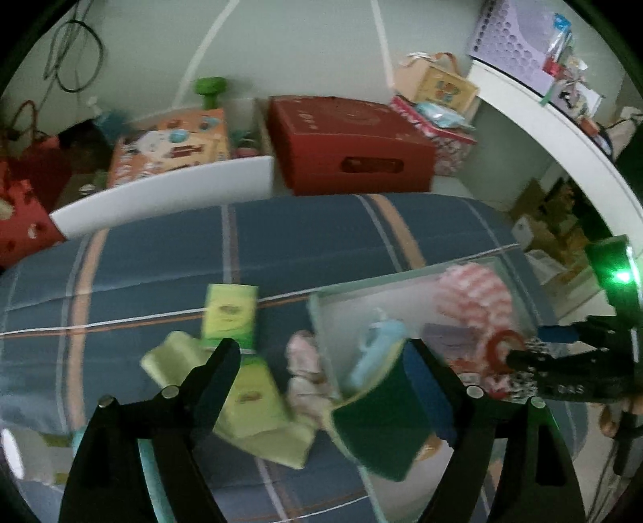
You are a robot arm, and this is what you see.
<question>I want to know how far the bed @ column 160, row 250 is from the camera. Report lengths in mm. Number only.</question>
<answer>253</answer>
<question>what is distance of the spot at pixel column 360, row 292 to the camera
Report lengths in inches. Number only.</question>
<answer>9.5</answer>
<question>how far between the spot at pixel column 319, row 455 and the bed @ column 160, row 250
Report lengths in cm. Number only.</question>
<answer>27.9</answer>
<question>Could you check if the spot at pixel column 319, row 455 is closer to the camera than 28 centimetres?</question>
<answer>Yes.</answer>
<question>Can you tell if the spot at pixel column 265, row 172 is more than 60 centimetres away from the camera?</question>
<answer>No.</answer>
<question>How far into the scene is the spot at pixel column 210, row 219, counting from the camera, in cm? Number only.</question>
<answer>29.1</answer>
